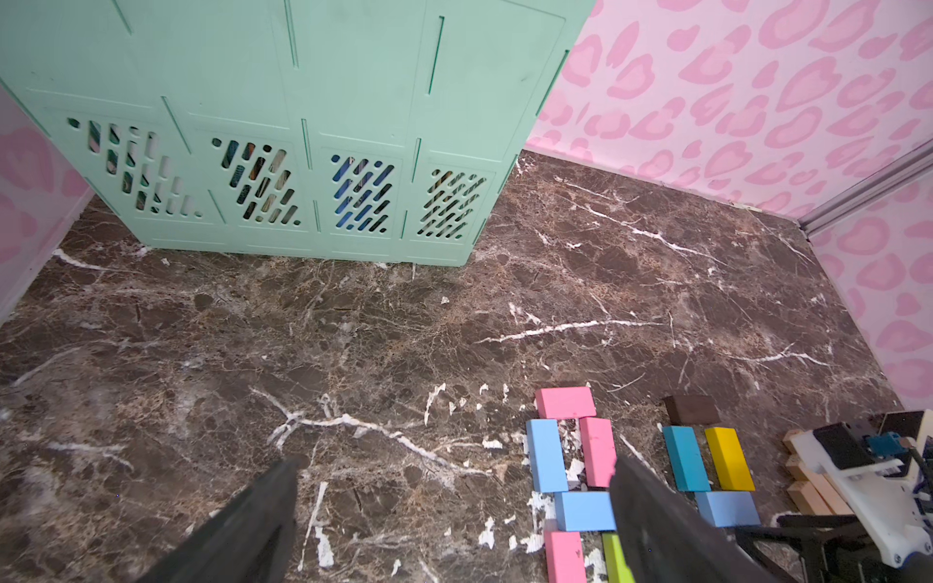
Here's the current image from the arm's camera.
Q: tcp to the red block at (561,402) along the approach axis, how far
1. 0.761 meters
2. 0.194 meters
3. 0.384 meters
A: 2.
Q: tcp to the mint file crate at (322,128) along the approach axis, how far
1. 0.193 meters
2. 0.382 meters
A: 1.
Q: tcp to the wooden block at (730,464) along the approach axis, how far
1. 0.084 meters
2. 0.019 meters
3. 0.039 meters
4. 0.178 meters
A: 4.
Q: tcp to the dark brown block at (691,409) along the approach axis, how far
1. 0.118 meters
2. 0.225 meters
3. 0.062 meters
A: 2.
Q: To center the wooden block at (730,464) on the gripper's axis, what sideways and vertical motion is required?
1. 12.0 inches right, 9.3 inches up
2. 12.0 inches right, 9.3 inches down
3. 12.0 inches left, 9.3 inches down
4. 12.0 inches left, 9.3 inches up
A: 2.
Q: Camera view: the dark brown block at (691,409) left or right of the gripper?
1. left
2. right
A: 2.
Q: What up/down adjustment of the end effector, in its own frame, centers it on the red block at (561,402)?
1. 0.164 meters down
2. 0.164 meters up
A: 1.
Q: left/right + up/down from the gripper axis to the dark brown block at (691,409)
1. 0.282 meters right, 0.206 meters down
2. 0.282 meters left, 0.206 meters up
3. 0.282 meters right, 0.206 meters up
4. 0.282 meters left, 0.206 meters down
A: 1.
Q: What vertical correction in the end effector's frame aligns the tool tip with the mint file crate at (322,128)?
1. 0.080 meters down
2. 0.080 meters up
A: 2.
